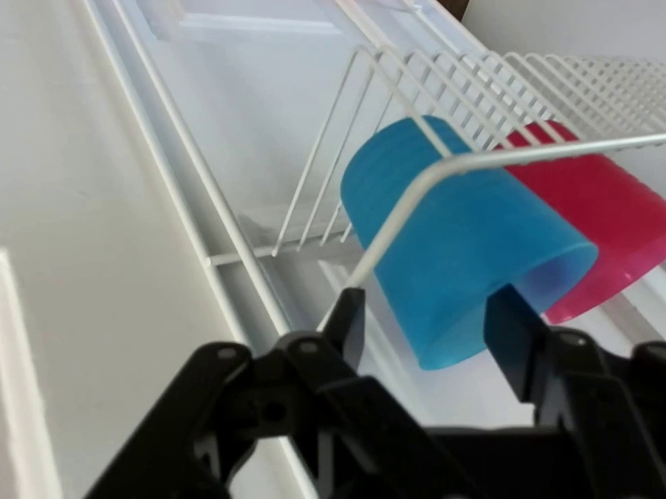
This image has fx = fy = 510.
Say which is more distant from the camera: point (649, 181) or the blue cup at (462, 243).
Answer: point (649, 181)
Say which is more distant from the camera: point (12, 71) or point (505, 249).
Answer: point (12, 71)
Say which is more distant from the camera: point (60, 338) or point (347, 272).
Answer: point (347, 272)
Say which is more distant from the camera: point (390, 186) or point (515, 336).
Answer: point (390, 186)
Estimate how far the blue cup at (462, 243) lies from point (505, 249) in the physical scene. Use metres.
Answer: approximately 0.013 m
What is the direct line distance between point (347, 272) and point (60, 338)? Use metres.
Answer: approximately 0.136 m
